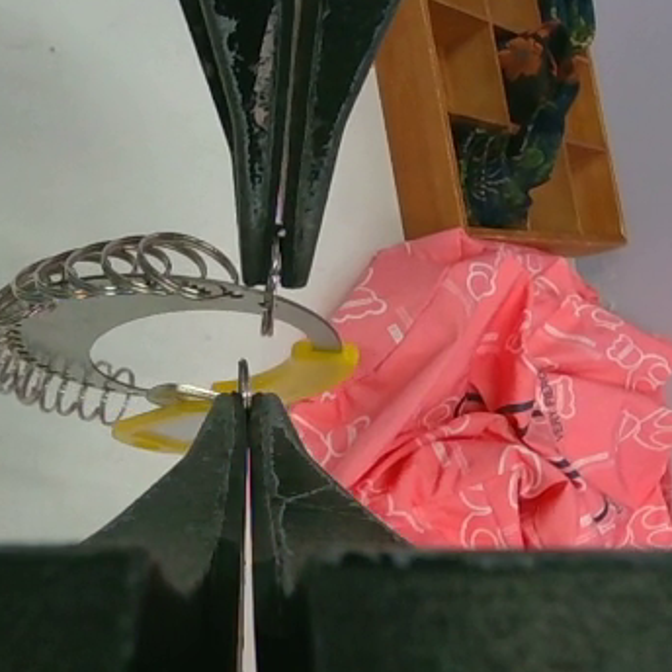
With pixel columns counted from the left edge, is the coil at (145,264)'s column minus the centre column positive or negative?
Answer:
negative
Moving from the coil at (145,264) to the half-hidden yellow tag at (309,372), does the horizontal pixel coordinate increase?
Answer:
yes
